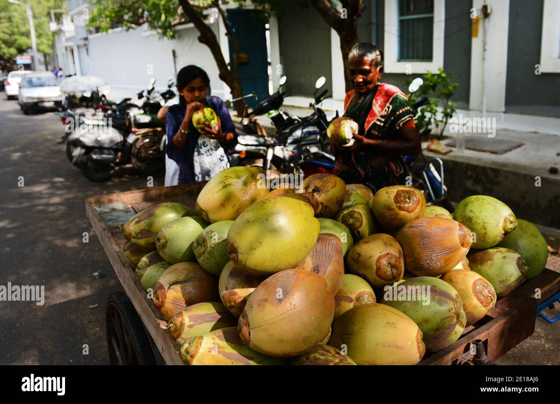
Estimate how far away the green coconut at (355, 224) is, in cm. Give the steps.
Endpoints: (349, 206), (364, 238)
Real size: about 14.8 cm
Size in the image = sqrt((364 - 349)^2 + (238 - 206)^2) = 35 px
Focal length: about 470 px
Depth = focal length * real size / size in the image = 470 * 14.8 / 35 = 198.7 cm
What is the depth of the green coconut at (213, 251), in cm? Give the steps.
Endpoints: (216, 222), (216, 276)
Real size: about 20.2 cm
Size in the image = 276 - 222 = 54 px
Depth = focal length * real size / size in the image = 470 * 20.2 / 54 = 175.8 cm
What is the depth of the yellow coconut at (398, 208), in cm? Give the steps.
Endpoints: (370, 207), (425, 207)
Real size: about 21.9 cm
Size in the image = 425 - 370 = 55 px
Depth = focal length * real size / size in the image = 470 * 21.9 / 55 = 187.1 cm
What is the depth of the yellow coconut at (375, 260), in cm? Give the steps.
Endpoints: (346, 260), (404, 260)
Real size: about 20.8 cm
Size in the image = 404 - 346 = 58 px
Depth = focal length * real size / size in the image = 470 * 20.8 / 58 = 168.6 cm
